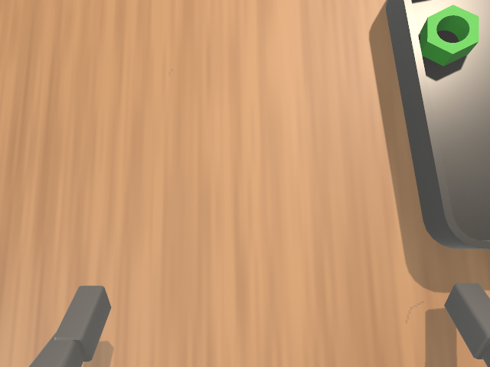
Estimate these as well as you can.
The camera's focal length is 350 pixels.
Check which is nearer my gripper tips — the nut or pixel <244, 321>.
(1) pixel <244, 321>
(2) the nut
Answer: 1
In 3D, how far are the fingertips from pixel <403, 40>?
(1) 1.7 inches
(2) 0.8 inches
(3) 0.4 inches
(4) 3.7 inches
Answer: 4
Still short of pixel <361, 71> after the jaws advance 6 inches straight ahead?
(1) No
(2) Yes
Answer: 1
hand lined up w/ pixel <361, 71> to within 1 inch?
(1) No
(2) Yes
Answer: 1
